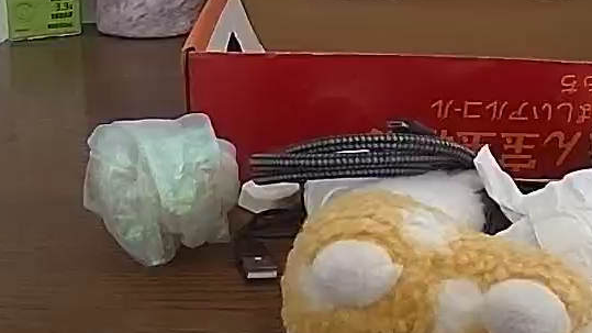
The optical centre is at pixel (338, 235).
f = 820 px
Compute the position of the yellow plush toy relative to the camera in cm. Axis convention: x right, y down, z forward. (3.1, 2.6, 23.8)
Tell me the coordinates of the green-white wad in the camera's frame of reference, where the axes are x right, y down, z forward, in cm. (-6.5, -1.2, 31.1)
